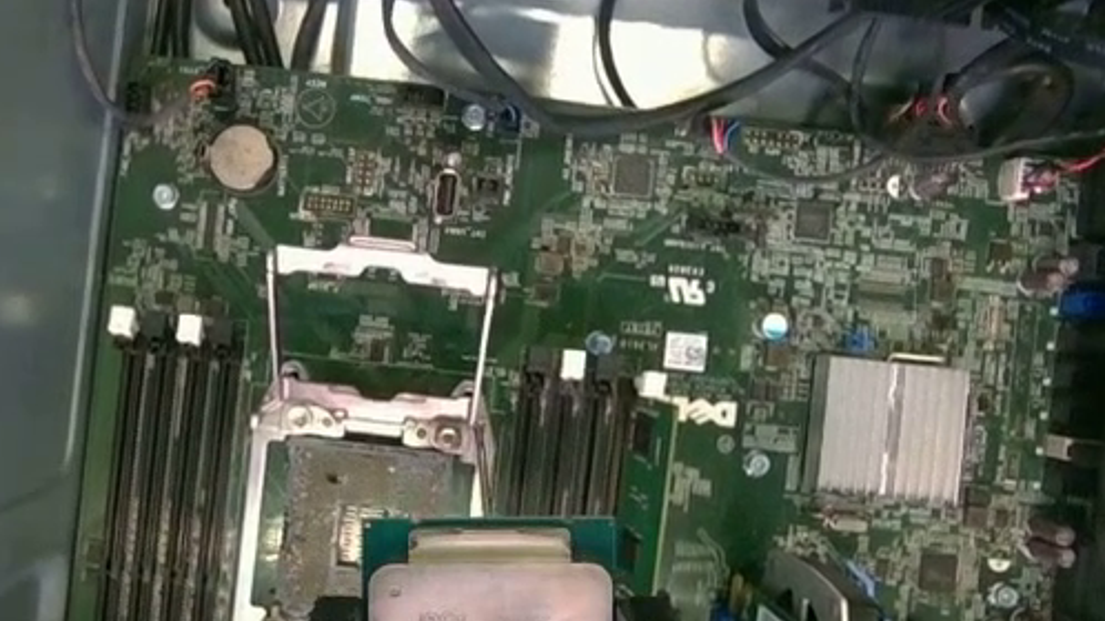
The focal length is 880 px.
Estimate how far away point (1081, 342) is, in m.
0.269
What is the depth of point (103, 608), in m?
0.274
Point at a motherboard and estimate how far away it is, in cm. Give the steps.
Position in the image: (391, 300)
Endpoints: (91, 381), (1044, 464)
Apparent size = sqrt((1044 - 91)**2 + (464 - 381)**2) = 957 px
True size ~ 30.2 cm
Distance from the camera = focal length * true size / apparent size = 880 * 30.2 / 957 = 27.8 cm
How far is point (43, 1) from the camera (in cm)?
22.1
